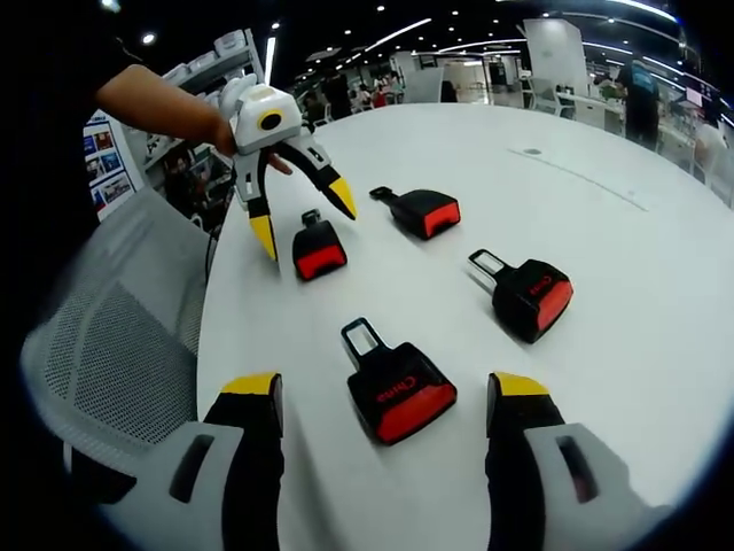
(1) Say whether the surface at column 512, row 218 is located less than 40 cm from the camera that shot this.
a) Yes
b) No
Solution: a)
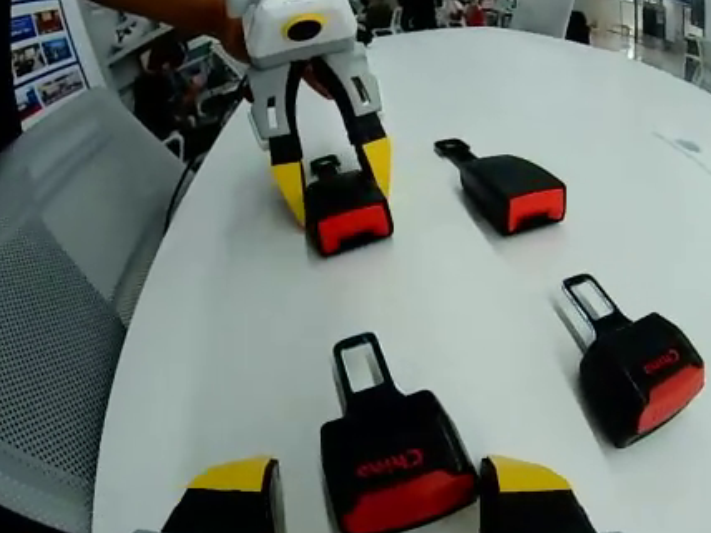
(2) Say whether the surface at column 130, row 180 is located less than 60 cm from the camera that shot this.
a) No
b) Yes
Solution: b)
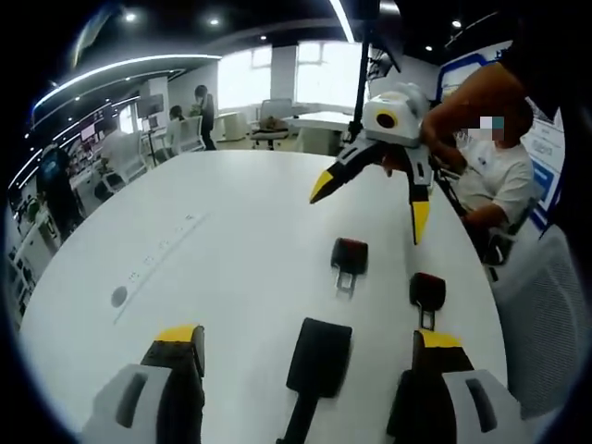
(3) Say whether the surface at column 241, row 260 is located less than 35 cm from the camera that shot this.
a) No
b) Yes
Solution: b)
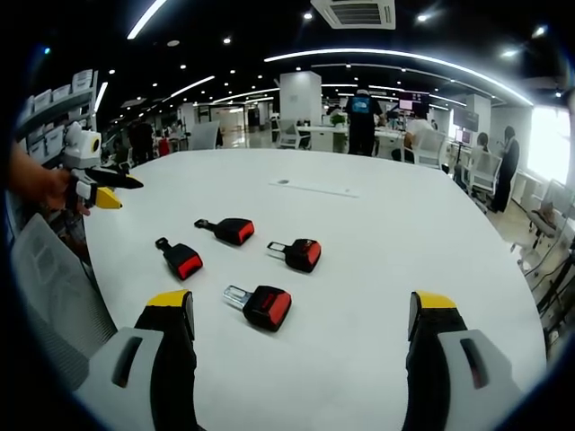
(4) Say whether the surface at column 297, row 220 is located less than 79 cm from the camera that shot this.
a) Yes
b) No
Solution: a)
